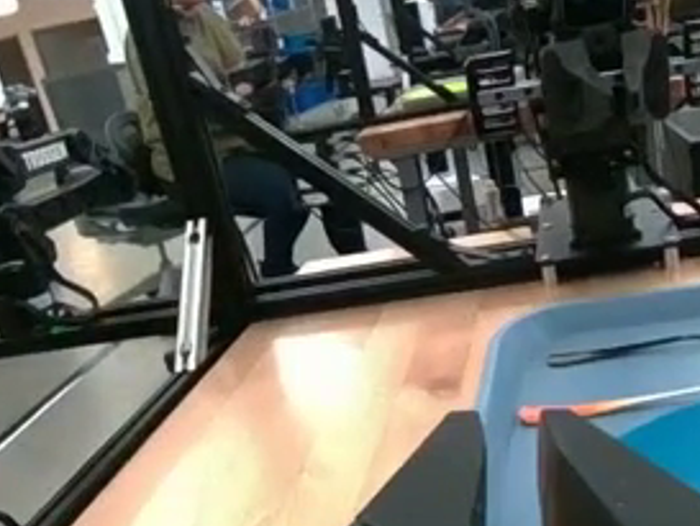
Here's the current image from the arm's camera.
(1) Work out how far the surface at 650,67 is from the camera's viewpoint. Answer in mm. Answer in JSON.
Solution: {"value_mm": 526}
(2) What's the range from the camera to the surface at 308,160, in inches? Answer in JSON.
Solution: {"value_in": 30.5}
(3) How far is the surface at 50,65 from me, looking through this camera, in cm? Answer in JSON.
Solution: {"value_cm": 514.1}
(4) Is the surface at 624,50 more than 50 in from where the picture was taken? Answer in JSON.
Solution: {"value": false}
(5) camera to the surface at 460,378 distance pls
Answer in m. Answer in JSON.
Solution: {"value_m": 0.589}
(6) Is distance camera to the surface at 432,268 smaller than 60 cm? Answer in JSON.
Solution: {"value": false}
